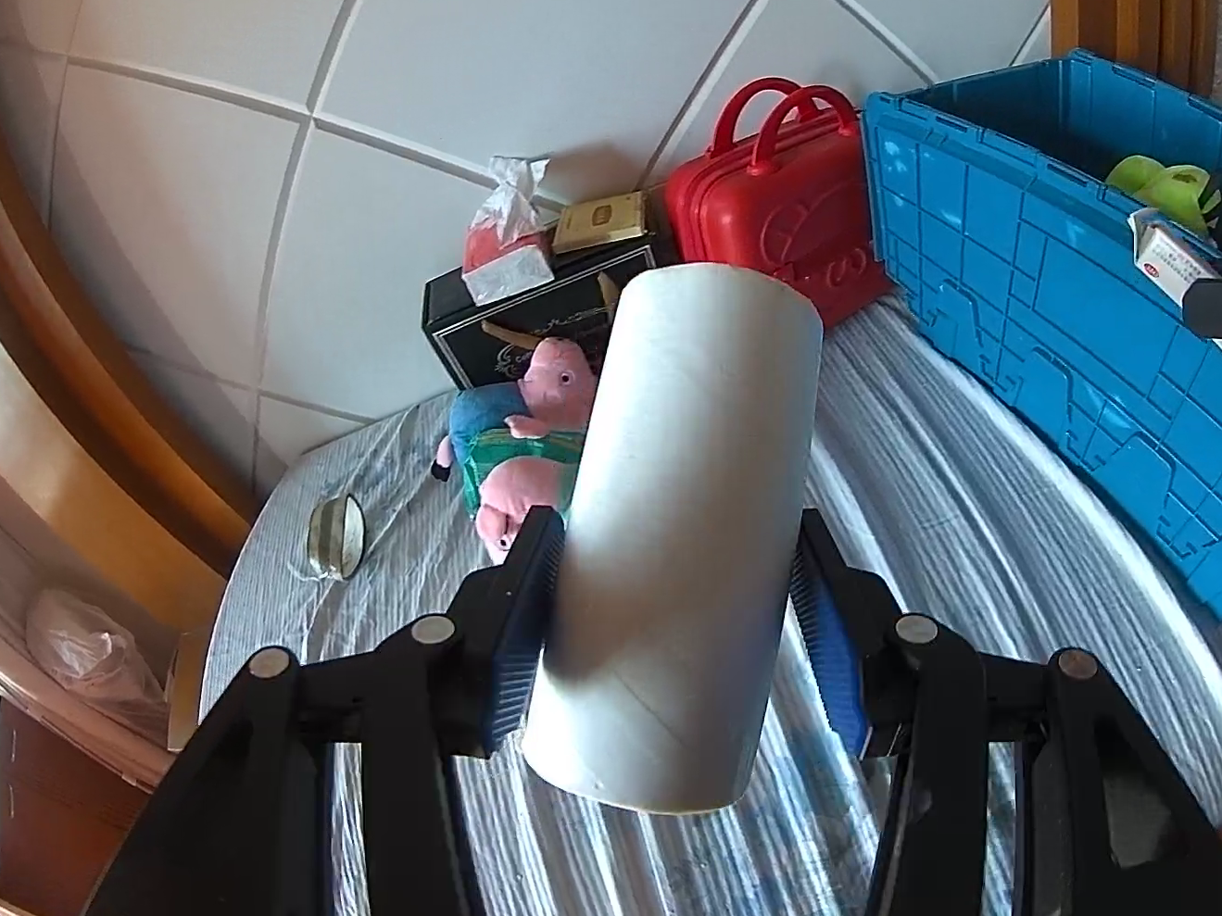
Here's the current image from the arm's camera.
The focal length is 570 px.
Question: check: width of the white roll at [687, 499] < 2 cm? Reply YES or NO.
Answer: NO

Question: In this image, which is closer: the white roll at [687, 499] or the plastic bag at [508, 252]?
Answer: The white roll

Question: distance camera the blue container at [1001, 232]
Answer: 38.6 cm

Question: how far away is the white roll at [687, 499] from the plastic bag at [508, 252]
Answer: 50.3 cm

